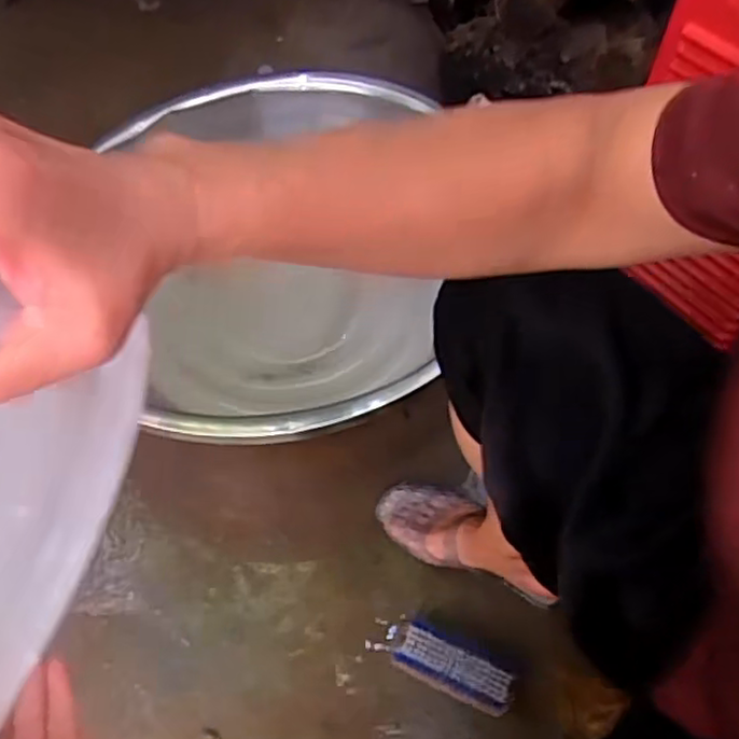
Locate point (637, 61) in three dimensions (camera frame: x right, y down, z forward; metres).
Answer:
(0.271, -0.312, 0.730)

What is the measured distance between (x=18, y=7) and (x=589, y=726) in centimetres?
160.0

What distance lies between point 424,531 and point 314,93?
67.4cm

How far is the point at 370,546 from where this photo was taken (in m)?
0.951

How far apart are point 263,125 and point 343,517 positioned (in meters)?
0.607

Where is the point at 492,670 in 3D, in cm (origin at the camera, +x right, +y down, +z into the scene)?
(12.5, 30.5, 73.0)

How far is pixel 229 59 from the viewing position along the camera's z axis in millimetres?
1594

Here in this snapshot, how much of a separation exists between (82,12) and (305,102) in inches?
26.94

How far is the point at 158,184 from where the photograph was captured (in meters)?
0.253

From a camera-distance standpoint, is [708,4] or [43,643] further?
[708,4]

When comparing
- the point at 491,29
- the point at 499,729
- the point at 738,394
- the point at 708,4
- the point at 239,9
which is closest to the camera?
the point at 738,394

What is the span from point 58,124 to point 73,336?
1694 mm

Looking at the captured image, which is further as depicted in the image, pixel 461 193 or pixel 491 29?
pixel 491 29

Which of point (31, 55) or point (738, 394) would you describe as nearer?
point (738, 394)

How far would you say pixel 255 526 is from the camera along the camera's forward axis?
93.5 cm

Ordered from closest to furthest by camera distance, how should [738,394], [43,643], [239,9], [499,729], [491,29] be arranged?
[738,394]
[43,643]
[499,729]
[491,29]
[239,9]

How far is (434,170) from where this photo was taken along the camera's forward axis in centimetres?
30.9

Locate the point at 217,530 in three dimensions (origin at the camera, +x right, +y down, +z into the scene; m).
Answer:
(-0.195, 0.206, 0.923)

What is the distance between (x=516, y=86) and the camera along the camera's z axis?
0.853m

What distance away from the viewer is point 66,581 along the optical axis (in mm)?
446

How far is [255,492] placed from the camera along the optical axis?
944 mm

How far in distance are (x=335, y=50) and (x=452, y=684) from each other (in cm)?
115.4

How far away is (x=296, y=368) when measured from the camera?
0.960 metres
